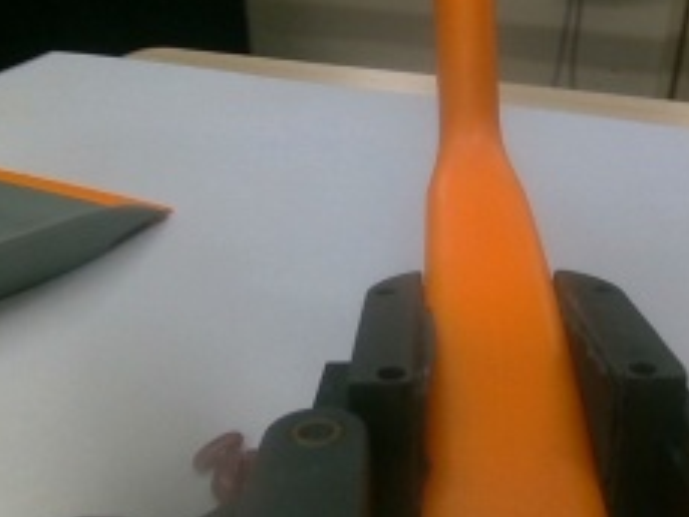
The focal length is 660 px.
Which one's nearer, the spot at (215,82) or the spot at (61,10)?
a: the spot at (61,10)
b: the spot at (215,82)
b
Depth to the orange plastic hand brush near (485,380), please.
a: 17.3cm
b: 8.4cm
b
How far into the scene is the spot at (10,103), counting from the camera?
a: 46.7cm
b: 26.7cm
a
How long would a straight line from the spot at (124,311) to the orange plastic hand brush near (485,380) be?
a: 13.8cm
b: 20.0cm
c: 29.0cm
b
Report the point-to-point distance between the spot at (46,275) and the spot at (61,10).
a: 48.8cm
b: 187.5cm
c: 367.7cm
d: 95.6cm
d
